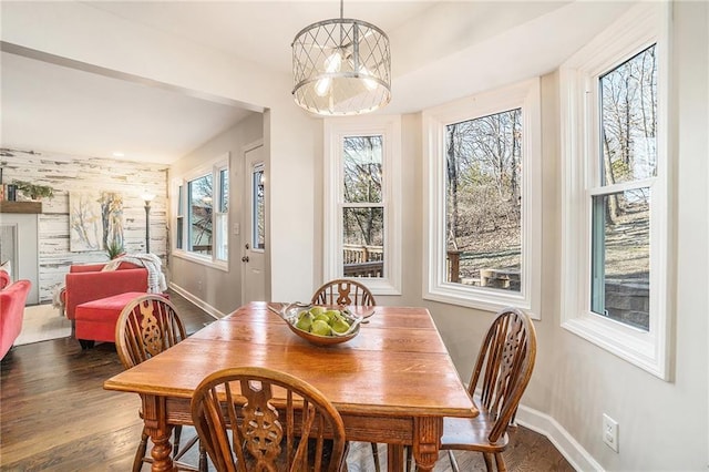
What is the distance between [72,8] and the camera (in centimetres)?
191

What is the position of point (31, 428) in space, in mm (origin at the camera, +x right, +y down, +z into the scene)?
(-2036, 1212, 2125)

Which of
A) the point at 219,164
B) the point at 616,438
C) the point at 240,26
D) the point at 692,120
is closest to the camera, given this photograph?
the point at 692,120

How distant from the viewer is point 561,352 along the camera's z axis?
2025 millimetres

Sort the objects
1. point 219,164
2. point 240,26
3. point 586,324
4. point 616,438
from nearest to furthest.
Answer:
point 616,438
point 586,324
point 240,26
point 219,164

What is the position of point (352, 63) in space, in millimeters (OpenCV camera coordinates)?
(-7, -688, 1347)

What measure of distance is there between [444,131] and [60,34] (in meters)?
2.51

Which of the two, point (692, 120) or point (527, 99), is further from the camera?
point (527, 99)

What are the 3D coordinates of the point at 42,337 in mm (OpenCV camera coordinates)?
(-3547, 1153, 3834)

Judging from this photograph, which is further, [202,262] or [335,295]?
[202,262]

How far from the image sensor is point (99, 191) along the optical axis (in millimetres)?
6152

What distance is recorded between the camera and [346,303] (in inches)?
94.3

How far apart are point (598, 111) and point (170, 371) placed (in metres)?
2.39

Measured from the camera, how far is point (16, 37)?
1737 millimetres

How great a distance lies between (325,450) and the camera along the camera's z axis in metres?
1.30

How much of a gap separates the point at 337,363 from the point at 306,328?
0.23m

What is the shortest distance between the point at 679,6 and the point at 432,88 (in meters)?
1.27

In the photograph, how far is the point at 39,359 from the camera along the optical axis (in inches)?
126

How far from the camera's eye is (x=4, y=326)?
2727 mm

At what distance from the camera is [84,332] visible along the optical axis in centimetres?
340

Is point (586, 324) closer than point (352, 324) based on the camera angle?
No

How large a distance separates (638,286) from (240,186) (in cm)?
378

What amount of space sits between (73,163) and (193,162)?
2.28 metres
